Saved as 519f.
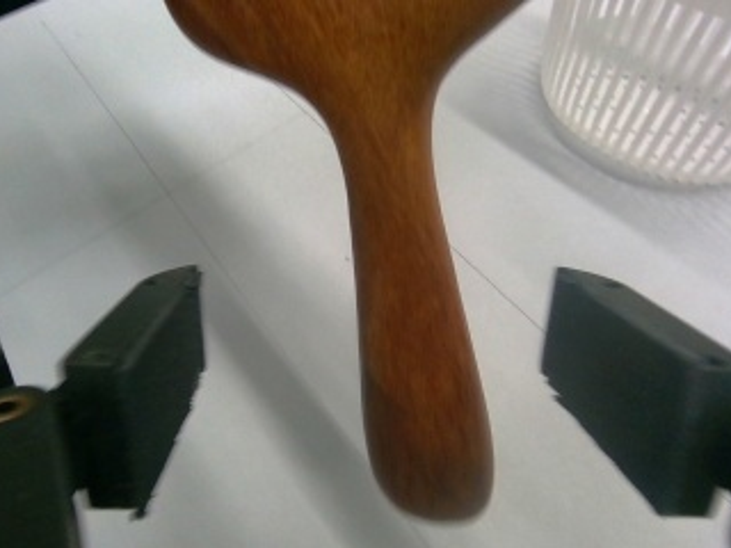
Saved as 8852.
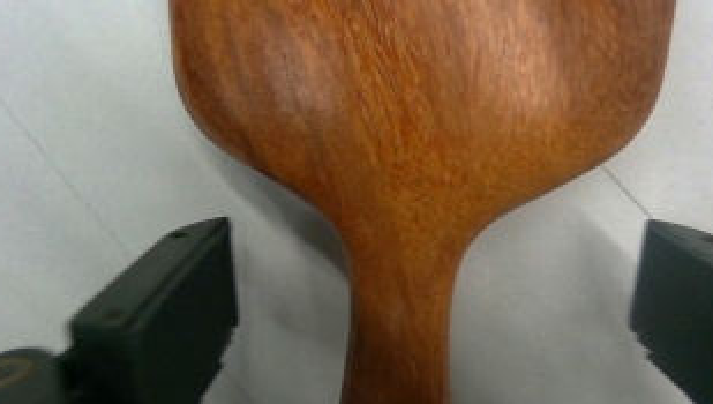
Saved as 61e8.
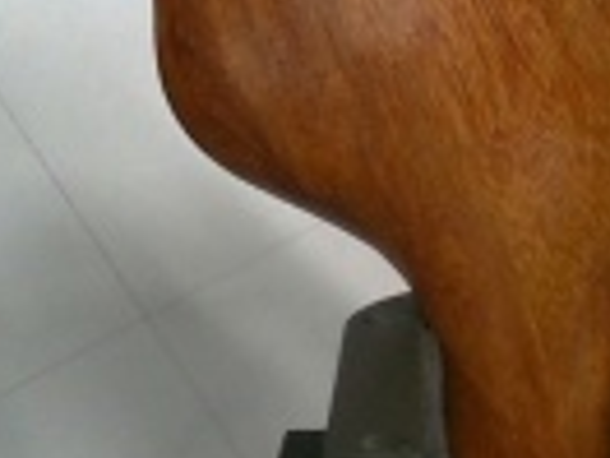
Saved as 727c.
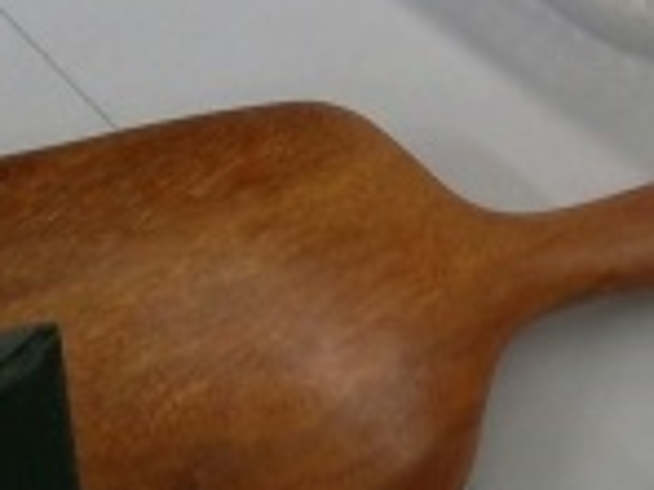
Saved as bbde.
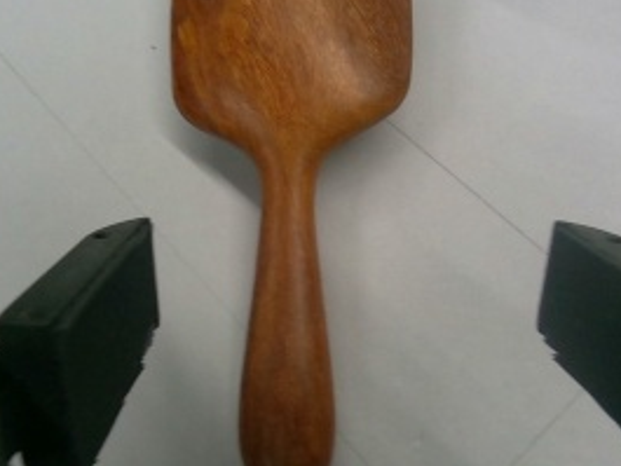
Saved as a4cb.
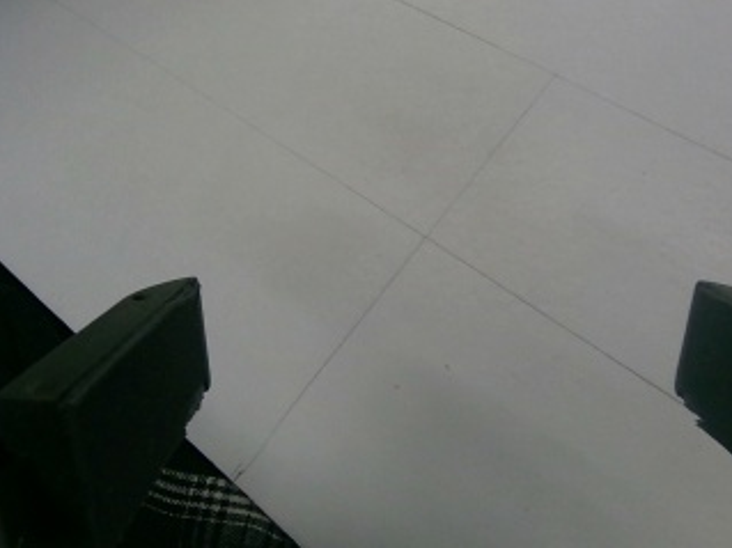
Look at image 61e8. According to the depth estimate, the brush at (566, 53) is 8.4 cm from the camera.
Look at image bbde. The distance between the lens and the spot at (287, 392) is 14.8 cm.
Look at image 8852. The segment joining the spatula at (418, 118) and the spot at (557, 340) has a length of 6.3 cm.
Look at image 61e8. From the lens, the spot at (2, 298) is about 33.0 cm away.
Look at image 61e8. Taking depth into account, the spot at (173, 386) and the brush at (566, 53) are 22.5 cm apart.
